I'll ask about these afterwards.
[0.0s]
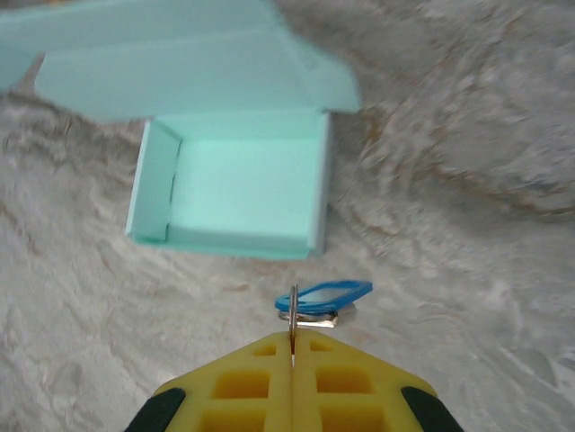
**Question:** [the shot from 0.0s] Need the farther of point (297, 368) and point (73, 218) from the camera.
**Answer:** point (73, 218)

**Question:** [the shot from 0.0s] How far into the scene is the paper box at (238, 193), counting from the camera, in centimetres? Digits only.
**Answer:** 30.4

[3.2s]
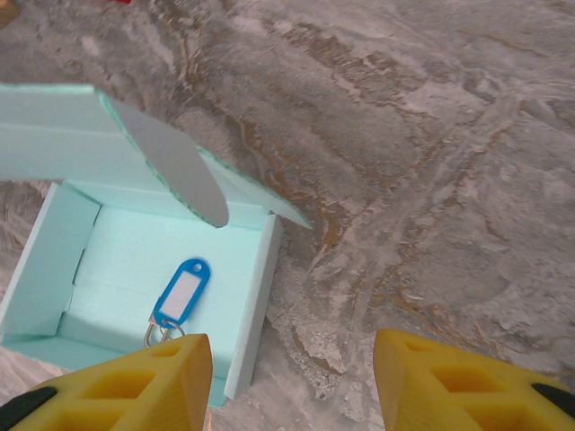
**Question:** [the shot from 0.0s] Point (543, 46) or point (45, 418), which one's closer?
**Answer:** point (543, 46)

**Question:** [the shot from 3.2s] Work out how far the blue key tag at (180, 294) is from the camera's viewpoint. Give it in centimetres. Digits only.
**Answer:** 23.1

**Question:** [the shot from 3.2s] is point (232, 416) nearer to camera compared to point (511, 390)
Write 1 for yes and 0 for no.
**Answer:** 0

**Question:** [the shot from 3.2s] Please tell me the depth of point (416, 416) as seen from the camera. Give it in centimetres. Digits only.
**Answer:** 6.6

